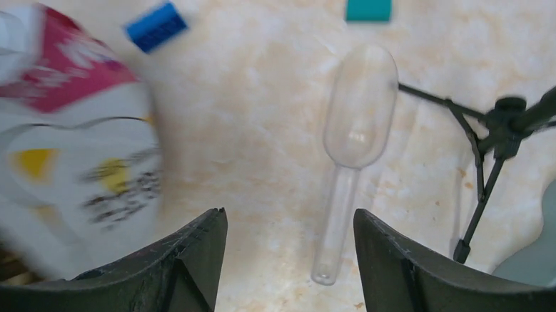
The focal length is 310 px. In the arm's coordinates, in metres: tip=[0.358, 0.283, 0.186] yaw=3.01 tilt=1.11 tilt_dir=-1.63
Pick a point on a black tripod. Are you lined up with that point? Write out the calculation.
Black tripod: at (511, 122)
Where the gripper would land if lowered straight down: (314, 231)
Error right in the picture ≈ 0.157 m
Error up in the picture ≈ 0.077 m
Picture right, in the arm's axes = (cos(yaw), sin(yaw)) = (cos(3.01), sin(3.01)) = (-0.991, 0.131)
Picture up, in the arm's axes = (-sin(yaw), cos(yaw)) = (-0.131, -0.991)
Move = error right * picture right + error up * picture up = 0.157 * (-0.991, 0.131) + 0.077 * (-0.131, -0.991) = (-0.166, -0.056) m
Goal = tip + move = (0.358, 0.283) + (-0.166, -0.056) = (0.192, 0.227) m
Distance to move = sqrt((-0.166)^2 + (-0.056)^2) = 0.175 m
Lined up (within 0.02 m)? 0.175 >= 0.02, so no
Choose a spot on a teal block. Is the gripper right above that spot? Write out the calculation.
Teal block: at (362, 13)
Where the gripper would land if lowered straight down: (314, 231)
Error right in the picture ≈ 0.057 m
Error up in the picture ≈ 0.237 m
Picture right, in the arm's axes = (cos(yaw), sin(yaw)) = (cos(3.01), sin(3.01)) = (-0.991, 0.131)
Picture up, in the arm's axes = (-sin(yaw), cos(yaw)) = (-0.131, -0.991)
Move = error right * picture right + error up * picture up = 0.057 * (-0.991, 0.131) + 0.237 * (-0.131, -0.991) = (-0.088, -0.227) m
Goal = tip + move = (0.358, 0.283) + (-0.088, -0.227) = (0.270, 0.056) m
Distance to move = sqrt((-0.088)^2 + (-0.227)^2) = 0.243 m
Lined up (within 0.02 m)? 0.243 >= 0.02, so no
